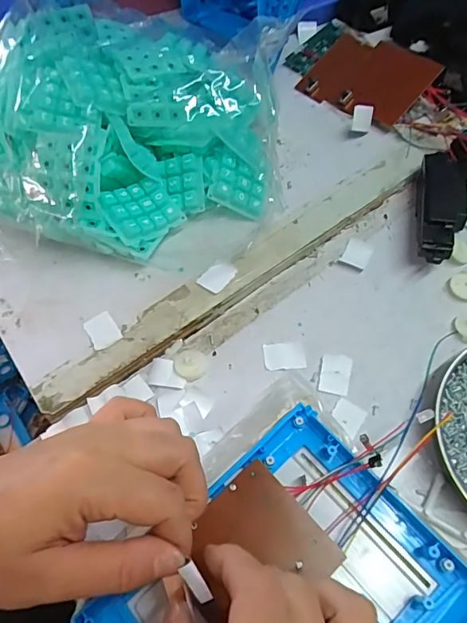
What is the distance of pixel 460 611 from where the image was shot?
0.226 meters

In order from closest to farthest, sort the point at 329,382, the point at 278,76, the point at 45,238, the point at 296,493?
the point at 296,493 < the point at 329,382 < the point at 45,238 < the point at 278,76

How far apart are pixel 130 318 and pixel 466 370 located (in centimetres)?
23.8

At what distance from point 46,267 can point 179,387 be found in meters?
0.147

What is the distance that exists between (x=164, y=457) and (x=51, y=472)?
0.052m

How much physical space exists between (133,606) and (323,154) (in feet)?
1.210

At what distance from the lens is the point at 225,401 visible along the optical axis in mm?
322

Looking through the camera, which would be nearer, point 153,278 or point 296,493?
point 296,493

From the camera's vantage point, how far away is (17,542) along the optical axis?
0.623 feet

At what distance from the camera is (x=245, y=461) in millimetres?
262

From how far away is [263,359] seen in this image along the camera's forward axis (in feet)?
1.103

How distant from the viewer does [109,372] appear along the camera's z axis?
1.061 ft

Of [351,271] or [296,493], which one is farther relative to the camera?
[351,271]

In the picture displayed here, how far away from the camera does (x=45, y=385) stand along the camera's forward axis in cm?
32.1

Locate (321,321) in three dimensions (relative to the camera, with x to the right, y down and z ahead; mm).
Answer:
(66, 8, 347)

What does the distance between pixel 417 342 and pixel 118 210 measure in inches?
9.52

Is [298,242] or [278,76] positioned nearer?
[298,242]

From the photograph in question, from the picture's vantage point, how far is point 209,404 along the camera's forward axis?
0.315m

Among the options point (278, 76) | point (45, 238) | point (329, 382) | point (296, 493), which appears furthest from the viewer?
point (278, 76)

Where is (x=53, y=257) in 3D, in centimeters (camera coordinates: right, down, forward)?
(-14.3, -4.3, 36.7)

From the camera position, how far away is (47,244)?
0.361 meters

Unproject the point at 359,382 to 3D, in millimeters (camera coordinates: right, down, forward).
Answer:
(88, 50, 322)

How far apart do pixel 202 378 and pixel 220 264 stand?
0.092m
